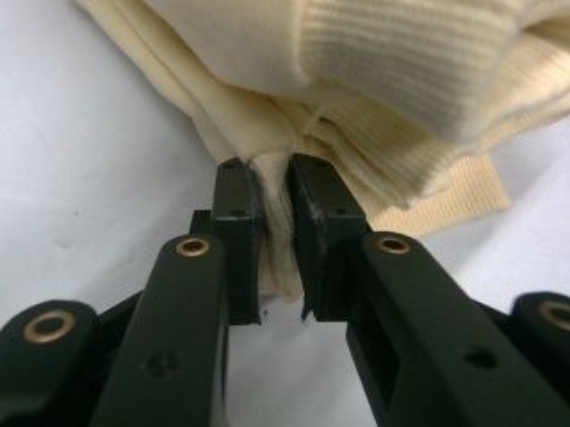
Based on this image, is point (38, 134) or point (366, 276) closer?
point (366, 276)

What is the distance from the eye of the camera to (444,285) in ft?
0.216

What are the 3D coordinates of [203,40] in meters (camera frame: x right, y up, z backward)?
(-0.015, 0.033, -0.072)

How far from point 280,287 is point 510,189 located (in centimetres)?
9.6

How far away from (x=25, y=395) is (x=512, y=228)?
0.474 feet

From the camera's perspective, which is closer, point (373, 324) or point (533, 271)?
point (373, 324)

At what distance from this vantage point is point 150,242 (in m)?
0.107

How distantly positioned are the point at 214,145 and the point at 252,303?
0.047 m

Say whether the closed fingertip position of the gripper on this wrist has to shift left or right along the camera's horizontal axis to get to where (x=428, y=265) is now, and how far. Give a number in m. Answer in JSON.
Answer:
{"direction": "right", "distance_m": 0.030}

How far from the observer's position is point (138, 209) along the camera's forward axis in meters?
0.109

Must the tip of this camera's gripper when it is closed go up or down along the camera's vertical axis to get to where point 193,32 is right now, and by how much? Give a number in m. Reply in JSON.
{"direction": "up", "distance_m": 0.030}

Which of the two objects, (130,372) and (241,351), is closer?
(130,372)

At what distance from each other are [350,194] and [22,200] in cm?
8.9

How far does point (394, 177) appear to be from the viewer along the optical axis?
0.275 ft

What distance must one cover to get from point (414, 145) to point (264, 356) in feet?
0.218

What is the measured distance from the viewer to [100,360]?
6.0 cm

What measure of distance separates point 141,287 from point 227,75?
0.061 metres

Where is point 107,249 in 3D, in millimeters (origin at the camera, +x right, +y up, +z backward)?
(-49, -10, -103)

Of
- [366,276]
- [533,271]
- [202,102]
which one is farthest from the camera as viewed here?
[533,271]

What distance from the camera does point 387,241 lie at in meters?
0.077

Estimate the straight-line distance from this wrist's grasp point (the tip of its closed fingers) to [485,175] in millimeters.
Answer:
65

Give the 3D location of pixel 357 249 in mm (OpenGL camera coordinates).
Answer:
(14, -7, -77)

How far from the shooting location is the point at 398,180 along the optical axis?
0.084m

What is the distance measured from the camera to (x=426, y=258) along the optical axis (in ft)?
0.237

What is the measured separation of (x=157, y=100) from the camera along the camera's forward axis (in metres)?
0.122

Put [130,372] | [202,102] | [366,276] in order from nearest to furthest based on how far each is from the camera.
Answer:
1. [130,372]
2. [366,276]
3. [202,102]

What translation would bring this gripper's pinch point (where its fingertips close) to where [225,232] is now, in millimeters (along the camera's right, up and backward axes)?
(-7, -8, 31)
